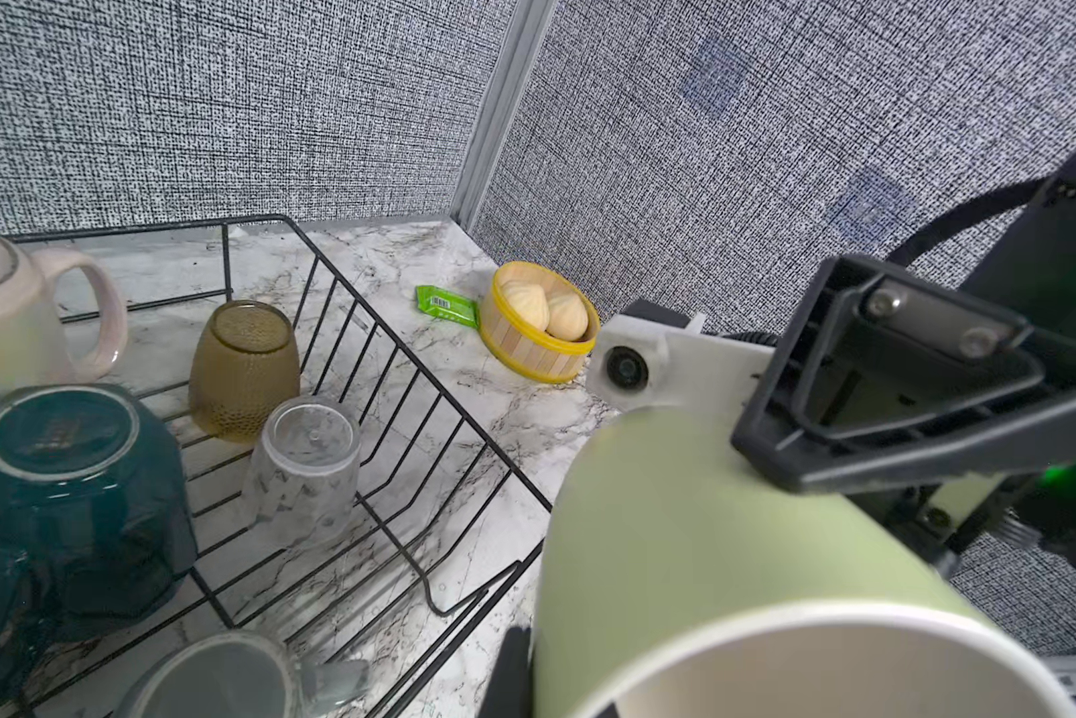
1. If you measured the amber tumbler with a tape, what would you get along its longest side? No need to be exact. Use a full sentence.
Judging from the image, the amber tumbler is about 10 cm long.
2. The dark teal mug is how far from the camera? No need to be exact. Use a full sentence.
From where the picture was taken, the dark teal mug is about 18 cm away.
3. So how far is the dish rack at (340, 599) from the amber tumbler at (246, 354)? No need to be exact. Use a full sentence.
The dish rack at (340, 599) and the amber tumbler at (246, 354) sit about 17 cm from each other.
4. How far into the scene is the dish rack, counting from the camera? No need to be exact. Use a full sentence.
The dish rack lies at roughly 32 cm from the camera.
